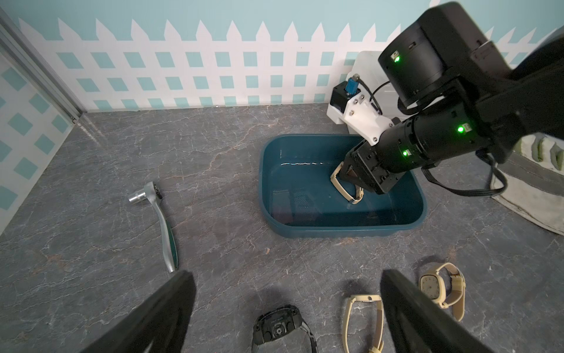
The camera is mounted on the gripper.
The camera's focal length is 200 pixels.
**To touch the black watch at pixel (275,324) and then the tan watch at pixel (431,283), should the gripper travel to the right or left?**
right

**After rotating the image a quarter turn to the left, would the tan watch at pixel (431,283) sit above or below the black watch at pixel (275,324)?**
above

